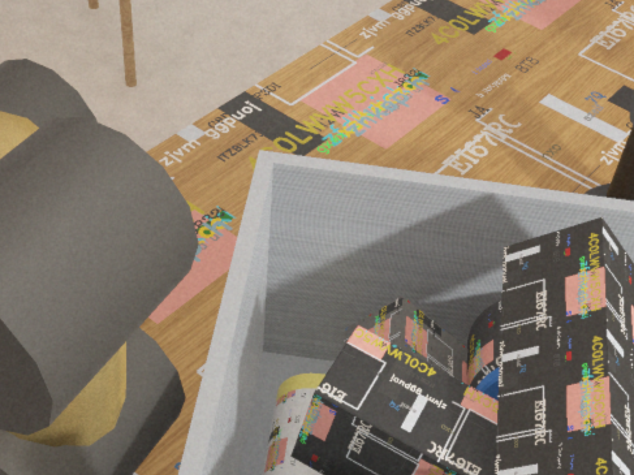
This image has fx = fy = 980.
Given the box at pixel 402,431 and point 271,1, the farther one from the lens is point 271,1.
The distance between the lens and point 0,27 is 269.4 centimetres.
The camera depth at point 309,238 is 76.3 centimetres.
Seen from the camera, of point 552,91 and point 130,80 the further one is point 130,80.
The camera is separated from point 419,346 by 71.5 centimetres.
